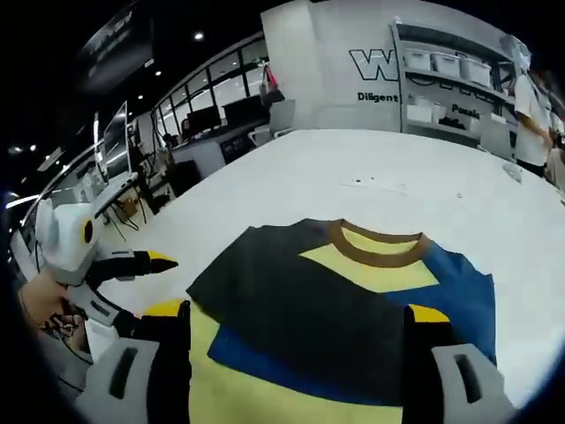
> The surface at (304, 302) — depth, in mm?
about 174 millimeters
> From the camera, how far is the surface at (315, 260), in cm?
about 21.9 centimeters
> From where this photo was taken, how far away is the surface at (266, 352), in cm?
about 13.7 centimeters
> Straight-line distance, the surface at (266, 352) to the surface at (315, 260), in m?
about 0.121 meters
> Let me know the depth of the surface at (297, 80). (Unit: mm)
about 1945 millimeters
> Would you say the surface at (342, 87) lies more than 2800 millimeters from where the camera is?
no
